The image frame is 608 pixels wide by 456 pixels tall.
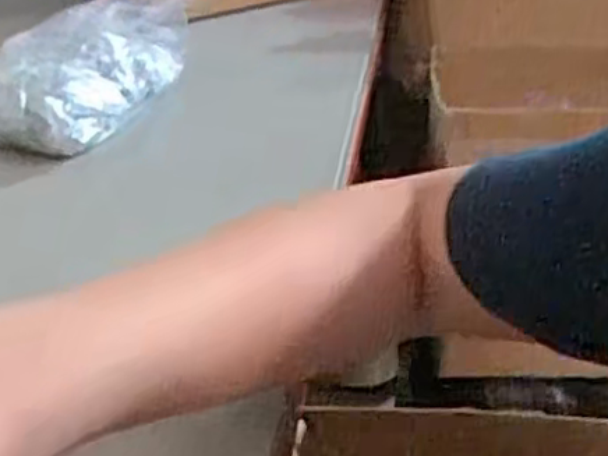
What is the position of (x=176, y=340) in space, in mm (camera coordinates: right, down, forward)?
(-46, 41, 330)

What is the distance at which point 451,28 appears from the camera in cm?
88.8

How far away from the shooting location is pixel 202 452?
1.227ft

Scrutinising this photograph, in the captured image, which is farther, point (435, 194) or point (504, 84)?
point (504, 84)

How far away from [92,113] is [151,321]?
0.343 m

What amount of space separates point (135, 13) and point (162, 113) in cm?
8.5

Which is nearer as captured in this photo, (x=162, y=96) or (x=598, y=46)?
(x=162, y=96)

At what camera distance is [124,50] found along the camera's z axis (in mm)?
676

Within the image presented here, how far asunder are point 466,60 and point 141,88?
0.356m

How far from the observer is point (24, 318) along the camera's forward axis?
29.7 centimetres

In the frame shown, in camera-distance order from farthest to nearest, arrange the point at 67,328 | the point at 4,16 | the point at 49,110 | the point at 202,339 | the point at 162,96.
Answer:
the point at 4,16, the point at 162,96, the point at 49,110, the point at 202,339, the point at 67,328

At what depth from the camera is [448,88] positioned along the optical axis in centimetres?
84.9

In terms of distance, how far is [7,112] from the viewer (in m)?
0.632

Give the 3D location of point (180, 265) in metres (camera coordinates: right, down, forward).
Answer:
(-0.047, 0.014, 0.346)

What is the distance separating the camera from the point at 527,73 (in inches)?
34.94

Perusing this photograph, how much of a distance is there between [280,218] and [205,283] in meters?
0.058

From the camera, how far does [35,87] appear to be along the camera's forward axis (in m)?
0.622

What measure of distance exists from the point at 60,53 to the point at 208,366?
1.290 ft

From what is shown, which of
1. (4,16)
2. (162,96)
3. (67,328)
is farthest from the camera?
(4,16)

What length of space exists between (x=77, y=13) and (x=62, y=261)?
0.671 feet

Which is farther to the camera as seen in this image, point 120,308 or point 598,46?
point 598,46

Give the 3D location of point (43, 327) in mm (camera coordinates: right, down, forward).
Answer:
(-85, 32, 299)

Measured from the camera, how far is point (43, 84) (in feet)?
2.055
